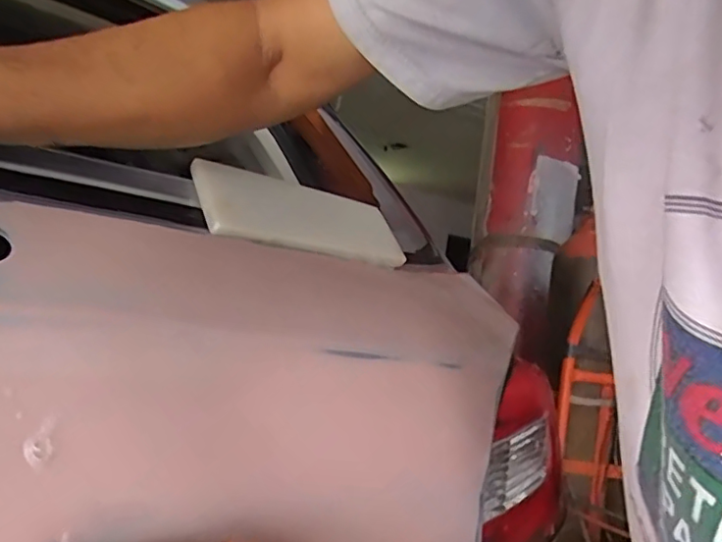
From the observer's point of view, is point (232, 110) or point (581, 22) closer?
point (581, 22)

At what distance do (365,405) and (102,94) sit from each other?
0.256 metres

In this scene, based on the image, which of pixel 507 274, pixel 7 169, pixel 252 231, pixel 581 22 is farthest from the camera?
pixel 507 274

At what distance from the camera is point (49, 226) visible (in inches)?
12.19

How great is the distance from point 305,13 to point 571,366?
1.517 meters

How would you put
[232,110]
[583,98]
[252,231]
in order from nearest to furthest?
1. [583,98]
2. [232,110]
3. [252,231]

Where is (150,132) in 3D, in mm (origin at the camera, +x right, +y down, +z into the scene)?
(-134, -88, 354)

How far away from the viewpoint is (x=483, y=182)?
215.5 cm

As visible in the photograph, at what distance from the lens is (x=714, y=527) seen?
8.62 inches

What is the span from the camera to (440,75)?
34.8 cm

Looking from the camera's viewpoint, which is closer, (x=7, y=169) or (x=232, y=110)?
(x=7, y=169)

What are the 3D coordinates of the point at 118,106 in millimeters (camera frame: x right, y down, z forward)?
(-144, -97, 328)

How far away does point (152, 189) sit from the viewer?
0.401 metres

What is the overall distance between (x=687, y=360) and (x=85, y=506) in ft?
0.850

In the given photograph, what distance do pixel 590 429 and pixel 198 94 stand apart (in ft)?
5.214

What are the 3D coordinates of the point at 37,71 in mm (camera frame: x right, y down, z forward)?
(-180, -111, 305)

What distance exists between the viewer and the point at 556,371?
1654 mm

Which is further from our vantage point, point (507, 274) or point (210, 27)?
point (507, 274)

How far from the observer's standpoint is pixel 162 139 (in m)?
0.366

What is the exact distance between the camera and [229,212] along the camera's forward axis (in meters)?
0.410

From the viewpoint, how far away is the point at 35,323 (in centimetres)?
25.9

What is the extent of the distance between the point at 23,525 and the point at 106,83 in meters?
0.238

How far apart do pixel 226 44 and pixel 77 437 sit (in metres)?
0.246
